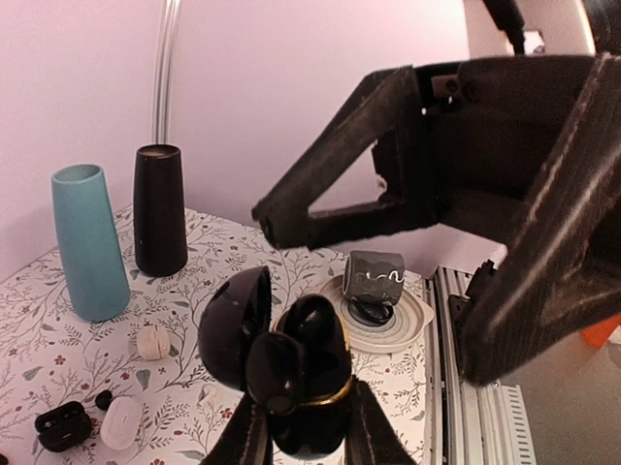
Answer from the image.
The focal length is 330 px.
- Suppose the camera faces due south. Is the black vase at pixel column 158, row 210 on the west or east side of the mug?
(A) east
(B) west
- A
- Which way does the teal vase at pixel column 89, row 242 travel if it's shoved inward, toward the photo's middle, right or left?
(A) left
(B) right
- B
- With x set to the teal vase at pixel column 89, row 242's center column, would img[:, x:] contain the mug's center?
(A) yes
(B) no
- A
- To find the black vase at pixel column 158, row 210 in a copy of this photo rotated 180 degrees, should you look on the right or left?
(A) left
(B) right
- B
